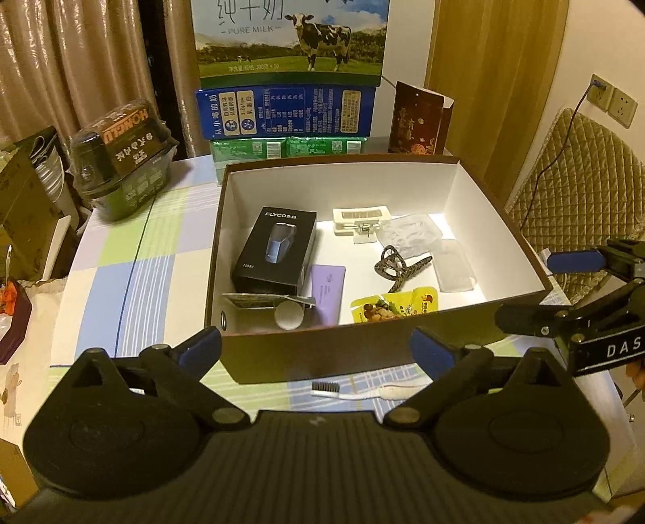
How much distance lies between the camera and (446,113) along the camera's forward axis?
1.620 feet

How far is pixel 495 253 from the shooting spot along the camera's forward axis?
0.352 meters

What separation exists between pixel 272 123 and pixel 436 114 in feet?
0.988

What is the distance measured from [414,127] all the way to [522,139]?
571mm

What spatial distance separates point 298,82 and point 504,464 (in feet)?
1.540

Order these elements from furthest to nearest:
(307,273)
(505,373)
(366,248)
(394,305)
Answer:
(366,248)
(307,273)
(394,305)
(505,373)

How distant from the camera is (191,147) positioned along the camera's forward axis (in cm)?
131.6

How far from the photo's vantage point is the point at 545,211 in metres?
0.747

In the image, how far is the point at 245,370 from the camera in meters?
0.270

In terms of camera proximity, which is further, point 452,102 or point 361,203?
point 452,102

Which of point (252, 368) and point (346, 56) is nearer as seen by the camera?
point (252, 368)

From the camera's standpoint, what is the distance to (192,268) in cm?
40.9

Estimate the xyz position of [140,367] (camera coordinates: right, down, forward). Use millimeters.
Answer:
(-56, 35, 79)

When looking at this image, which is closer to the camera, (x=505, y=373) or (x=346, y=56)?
(x=505, y=373)

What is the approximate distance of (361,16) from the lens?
0.311 m

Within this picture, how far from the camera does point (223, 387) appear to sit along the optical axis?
303 millimetres

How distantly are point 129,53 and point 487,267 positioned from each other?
152.0 centimetres

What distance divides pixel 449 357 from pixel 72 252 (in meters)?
1.481

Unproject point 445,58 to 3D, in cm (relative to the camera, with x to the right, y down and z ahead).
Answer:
(29.9, -46.0, 54.0)

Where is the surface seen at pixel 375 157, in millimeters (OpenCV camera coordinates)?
(82, -137, 396)

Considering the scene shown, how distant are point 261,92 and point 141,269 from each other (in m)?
0.326

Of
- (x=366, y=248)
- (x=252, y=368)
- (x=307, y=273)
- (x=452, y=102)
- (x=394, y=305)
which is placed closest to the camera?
(x=252, y=368)

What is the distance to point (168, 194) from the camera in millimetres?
521
